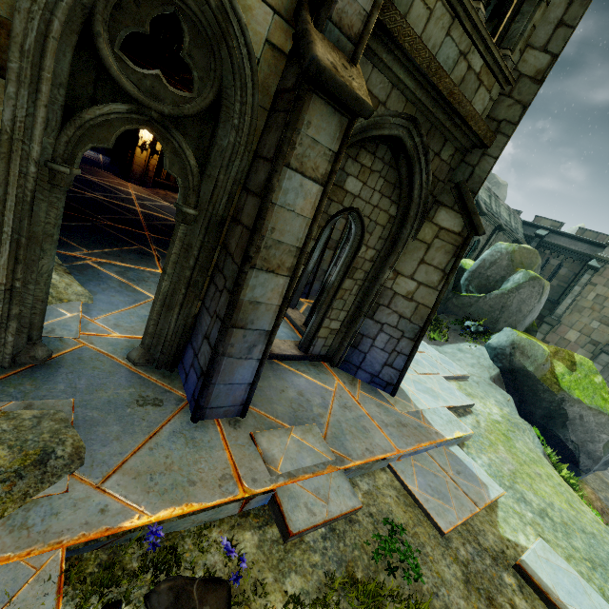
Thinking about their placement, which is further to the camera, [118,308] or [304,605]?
[118,308]

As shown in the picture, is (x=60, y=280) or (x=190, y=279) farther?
(x=60, y=280)

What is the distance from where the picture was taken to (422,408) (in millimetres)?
6465

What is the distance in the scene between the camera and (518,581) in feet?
12.6

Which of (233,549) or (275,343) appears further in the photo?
(275,343)

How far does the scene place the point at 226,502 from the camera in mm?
3182

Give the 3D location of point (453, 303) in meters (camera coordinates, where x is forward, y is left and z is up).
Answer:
(14.46, -7.07, 0.07)

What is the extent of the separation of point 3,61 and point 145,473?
3522 mm

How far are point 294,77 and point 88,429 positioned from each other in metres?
4.01

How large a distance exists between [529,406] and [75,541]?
42.7 ft

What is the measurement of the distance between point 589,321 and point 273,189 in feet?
90.0

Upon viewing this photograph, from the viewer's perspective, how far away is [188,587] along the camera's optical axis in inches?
89.0

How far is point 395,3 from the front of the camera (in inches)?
133

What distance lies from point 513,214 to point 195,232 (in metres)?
28.6

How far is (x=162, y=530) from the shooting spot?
2.63 metres

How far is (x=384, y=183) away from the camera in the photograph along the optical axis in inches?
195

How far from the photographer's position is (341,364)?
6.44 m

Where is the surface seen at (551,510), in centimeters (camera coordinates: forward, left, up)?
(556, -451, -376)

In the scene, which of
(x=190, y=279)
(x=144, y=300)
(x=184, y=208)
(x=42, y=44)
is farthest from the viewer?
(x=144, y=300)

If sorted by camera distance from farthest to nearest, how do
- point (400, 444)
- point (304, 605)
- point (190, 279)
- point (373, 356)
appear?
point (373, 356) → point (400, 444) → point (190, 279) → point (304, 605)

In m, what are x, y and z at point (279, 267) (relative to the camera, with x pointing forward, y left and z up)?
(3.45, 0.29, 0.41)

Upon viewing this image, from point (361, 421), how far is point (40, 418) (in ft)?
13.8

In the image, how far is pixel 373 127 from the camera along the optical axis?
4121 millimetres
